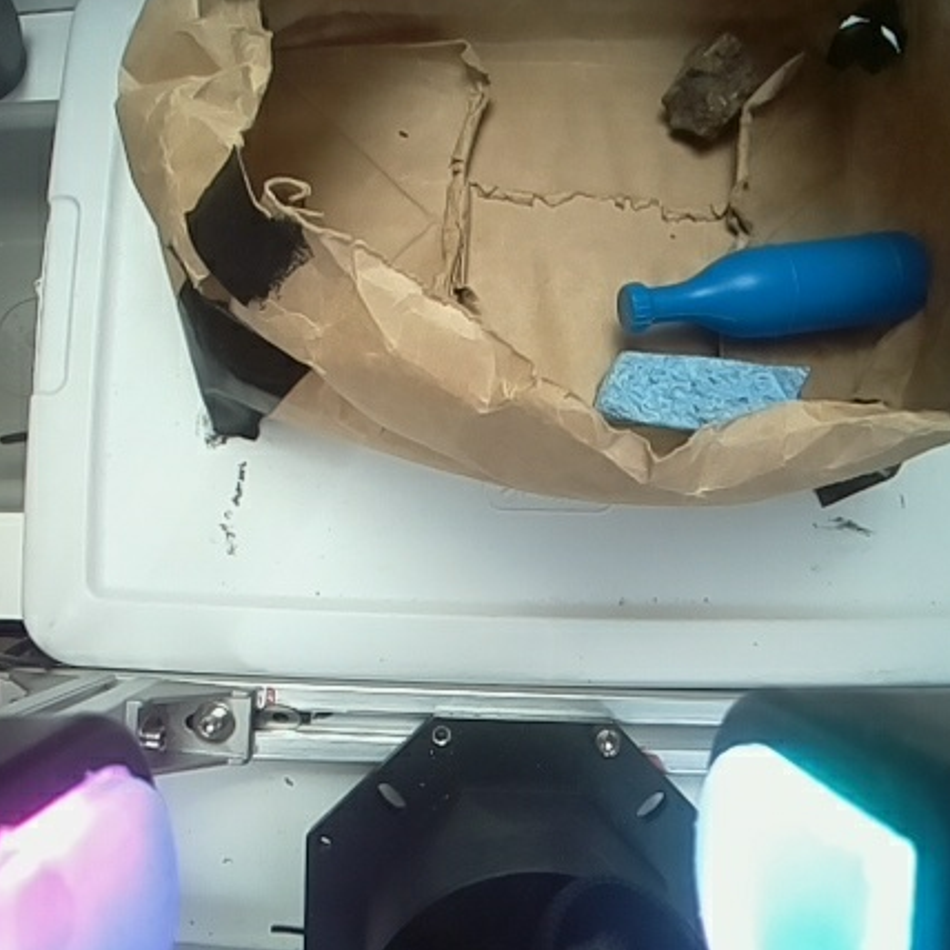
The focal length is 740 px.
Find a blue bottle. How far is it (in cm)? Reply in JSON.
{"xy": [862, 280], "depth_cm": 24.9}
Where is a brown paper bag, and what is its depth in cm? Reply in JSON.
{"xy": [409, 163], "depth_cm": 28.7}
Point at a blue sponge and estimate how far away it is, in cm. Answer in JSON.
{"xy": [680, 391], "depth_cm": 25.3}
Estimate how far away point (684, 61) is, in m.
0.283
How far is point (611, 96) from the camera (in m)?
0.288
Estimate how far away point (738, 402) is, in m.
0.250
